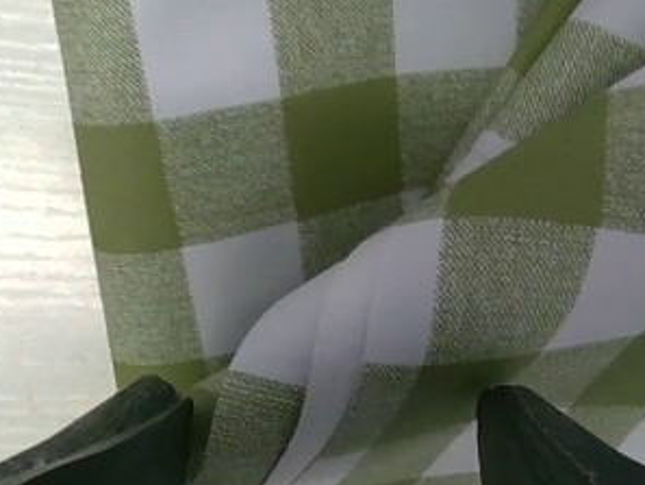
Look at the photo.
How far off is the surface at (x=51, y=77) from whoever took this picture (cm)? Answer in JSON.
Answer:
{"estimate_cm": 16.7}
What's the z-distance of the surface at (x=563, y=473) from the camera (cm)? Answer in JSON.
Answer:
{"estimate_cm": 9.5}
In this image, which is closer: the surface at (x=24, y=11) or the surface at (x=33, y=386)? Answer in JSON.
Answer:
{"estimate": "surface at (x=24, y=11)"}
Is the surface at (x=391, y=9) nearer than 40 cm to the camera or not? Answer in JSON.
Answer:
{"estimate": true}
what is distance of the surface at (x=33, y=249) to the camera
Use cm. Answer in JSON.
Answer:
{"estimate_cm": 17.9}
